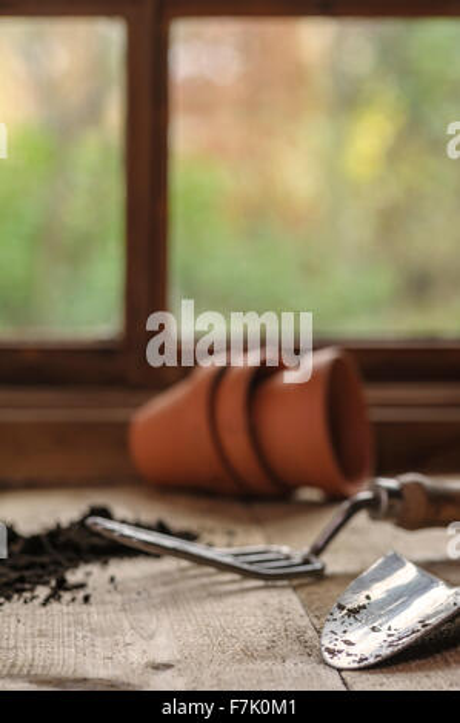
how far is the metal fork head at (x=213, y=557) from the stacked terracotta pot at (x=259, y=429) in real life
Options: 0.23m | 0.16m | 0.11m | 0.34m

0.23m

distance camera the metal fork head
Options: 0.48m | 0.26m | 0.86m | 1.55m

0.86m

How far apart are the spot at pixel (x=93, y=416) and the spot at pixel (x=120, y=100) in real space, point to point?
Options: 0.26m | 0.14m | 0.47m | 0.08m

0.26m

The spot at pixel (x=328, y=159) — depth?
Options: 0.90m | 1.40m

1.40m

camera to the stacked terracotta pot at (x=259, y=429) distance pls
Options: 1.63m | 1.08m

1.08m

Would the spot at pixel (x=286, y=236) be more than 1m from the camera in this shot?
Options: Yes | No

Yes

At what distance from the camera does the spot at pixel (x=93, y=416) appear?
Options: 0.85m | 0.40m | 0.58m | 1.23m

1.23m

